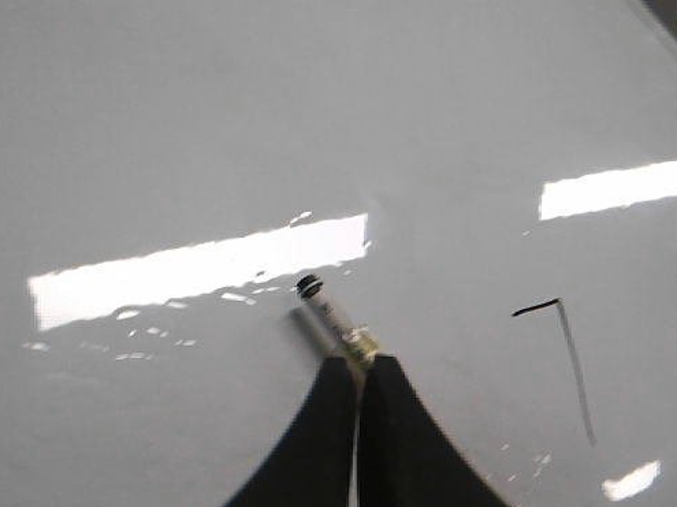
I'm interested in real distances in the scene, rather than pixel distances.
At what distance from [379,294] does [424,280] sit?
0.112 ft

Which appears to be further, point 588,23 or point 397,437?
point 588,23

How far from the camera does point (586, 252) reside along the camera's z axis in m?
0.48

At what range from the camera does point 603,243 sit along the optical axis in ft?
1.61

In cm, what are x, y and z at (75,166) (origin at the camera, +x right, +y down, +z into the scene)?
(-15.3, -5.1, 39.7)

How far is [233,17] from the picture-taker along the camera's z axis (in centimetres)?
49.3

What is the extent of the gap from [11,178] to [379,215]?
0.721 ft

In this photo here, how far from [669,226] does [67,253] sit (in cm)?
42.9

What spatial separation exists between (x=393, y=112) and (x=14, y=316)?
28.6cm

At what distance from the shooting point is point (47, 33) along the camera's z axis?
0.44 meters

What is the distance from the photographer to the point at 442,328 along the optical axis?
0.42 meters

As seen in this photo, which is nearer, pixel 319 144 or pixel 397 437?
pixel 397 437

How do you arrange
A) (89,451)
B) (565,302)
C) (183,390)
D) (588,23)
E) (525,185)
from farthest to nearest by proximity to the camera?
(588,23), (525,185), (565,302), (183,390), (89,451)

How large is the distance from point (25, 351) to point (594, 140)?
439 millimetres

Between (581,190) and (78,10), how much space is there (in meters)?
0.38

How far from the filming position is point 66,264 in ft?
1.20

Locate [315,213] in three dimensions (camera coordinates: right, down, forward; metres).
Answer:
(-0.015, -0.026, 0.433)

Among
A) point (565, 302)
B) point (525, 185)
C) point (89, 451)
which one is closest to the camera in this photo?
point (89, 451)

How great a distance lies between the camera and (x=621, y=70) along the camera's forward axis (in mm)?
600

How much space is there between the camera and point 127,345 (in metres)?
0.35

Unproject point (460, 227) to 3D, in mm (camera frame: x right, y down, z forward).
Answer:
(84, -18, 462)

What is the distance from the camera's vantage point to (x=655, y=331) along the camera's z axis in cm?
46.4

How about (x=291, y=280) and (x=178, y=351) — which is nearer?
(x=178, y=351)
